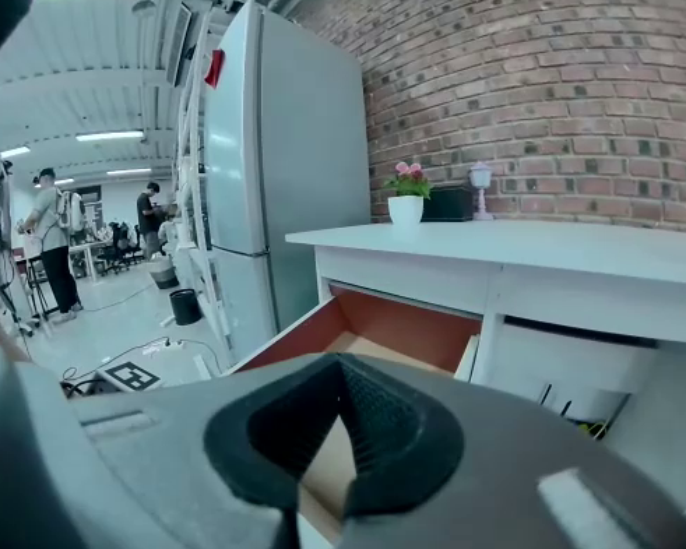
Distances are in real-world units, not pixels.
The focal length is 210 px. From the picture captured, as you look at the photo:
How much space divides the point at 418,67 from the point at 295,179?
70.3 centimetres

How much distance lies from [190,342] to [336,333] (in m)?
1.41

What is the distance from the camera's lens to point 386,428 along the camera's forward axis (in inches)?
3.02

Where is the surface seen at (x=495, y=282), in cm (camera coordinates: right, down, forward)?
(17.3, 1.2, 21.4)

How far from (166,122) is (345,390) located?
16.813ft

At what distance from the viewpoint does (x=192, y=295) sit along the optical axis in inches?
63.88

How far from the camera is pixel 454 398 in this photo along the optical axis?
6.9 cm

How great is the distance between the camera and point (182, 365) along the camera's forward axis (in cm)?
107.1

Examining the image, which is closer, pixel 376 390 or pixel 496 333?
pixel 376 390

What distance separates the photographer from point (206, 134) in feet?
2.29

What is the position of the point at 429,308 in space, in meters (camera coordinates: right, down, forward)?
(0.124, 0.049, 0.293)

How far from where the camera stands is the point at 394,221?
1.728 ft

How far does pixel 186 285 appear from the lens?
179.5 centimetres

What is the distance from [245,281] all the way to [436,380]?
2.148 feet

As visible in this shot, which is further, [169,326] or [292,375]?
[169,326]

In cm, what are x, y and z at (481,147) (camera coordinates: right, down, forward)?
(47.3, -41.7, 57.0)

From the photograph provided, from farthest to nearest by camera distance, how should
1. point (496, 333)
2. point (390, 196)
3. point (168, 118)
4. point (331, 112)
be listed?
point (168, 118)
point (390, 196)
point (331, 112)
point (496, 333)

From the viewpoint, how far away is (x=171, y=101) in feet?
6.98

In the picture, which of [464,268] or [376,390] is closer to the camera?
[376,390]

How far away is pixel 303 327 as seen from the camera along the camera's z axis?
40.7 centimetres

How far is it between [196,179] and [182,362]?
1.10 meters

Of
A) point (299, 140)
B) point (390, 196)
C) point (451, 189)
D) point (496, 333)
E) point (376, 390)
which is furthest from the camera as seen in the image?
point (390, 196)

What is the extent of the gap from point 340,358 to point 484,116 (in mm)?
851
